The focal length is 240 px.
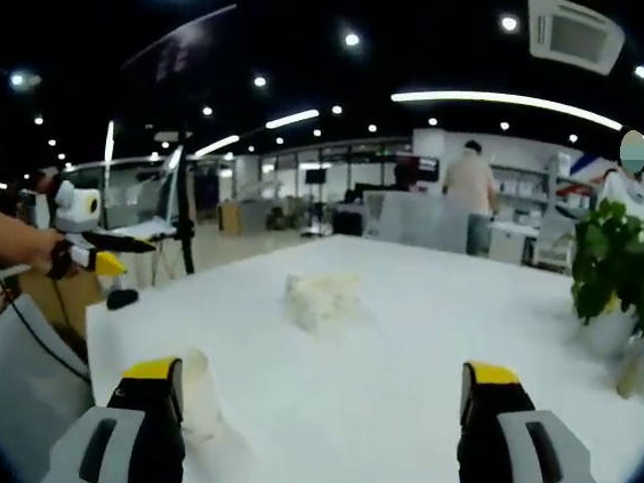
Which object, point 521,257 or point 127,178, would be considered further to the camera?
point 127,178

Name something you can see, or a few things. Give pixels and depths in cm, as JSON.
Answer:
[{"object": "white tabletop", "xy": [377, 356], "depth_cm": 33.5}]

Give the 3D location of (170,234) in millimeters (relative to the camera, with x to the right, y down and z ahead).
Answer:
(-427, -26, 590)

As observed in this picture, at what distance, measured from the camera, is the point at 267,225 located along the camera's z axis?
5.91 meters

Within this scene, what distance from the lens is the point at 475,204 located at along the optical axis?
6.304 feet

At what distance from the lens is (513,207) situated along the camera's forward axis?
3.56m

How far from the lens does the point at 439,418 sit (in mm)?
202

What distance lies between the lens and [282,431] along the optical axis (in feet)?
0.65

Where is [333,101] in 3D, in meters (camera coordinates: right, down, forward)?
(0.230, -2.630, 3.976)

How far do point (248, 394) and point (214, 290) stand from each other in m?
0.38

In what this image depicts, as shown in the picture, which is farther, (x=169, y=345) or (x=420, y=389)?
(x=169, y=345)

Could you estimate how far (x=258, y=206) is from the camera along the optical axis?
5.63m

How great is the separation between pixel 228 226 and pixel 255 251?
180.0 cm

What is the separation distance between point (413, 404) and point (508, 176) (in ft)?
16.80

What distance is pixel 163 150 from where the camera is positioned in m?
5.40

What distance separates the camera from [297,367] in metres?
0.31

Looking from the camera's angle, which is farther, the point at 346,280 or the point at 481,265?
the point at 481,265

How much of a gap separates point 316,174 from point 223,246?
2.43 metres
